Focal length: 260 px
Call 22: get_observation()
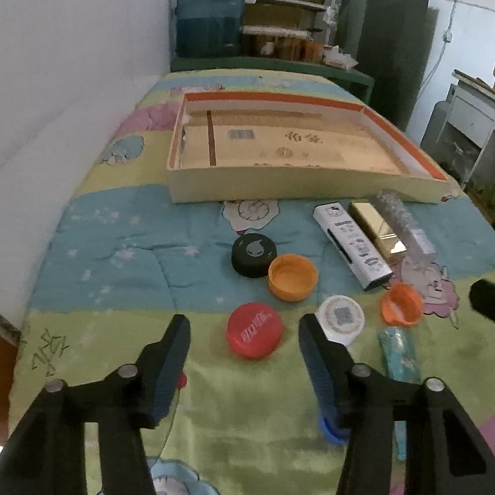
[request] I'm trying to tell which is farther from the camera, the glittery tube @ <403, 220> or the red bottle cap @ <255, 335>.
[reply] the glittery tube
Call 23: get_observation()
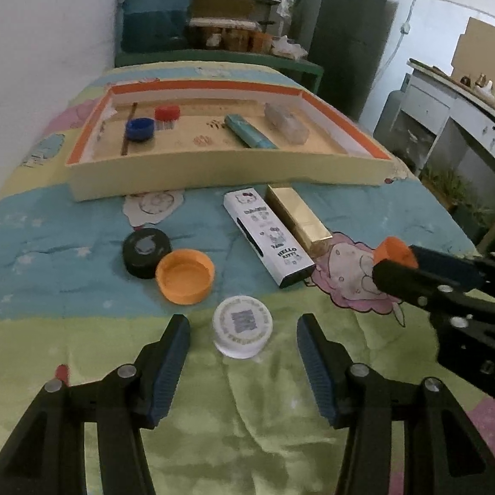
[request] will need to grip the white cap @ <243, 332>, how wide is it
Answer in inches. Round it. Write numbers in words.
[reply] one inch
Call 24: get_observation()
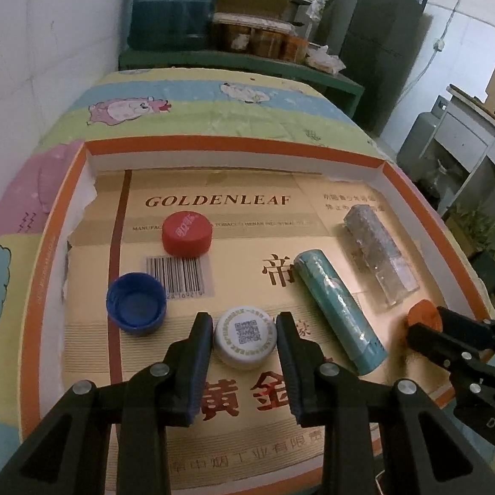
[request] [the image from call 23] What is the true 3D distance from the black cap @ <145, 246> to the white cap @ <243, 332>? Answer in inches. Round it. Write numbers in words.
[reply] three inches
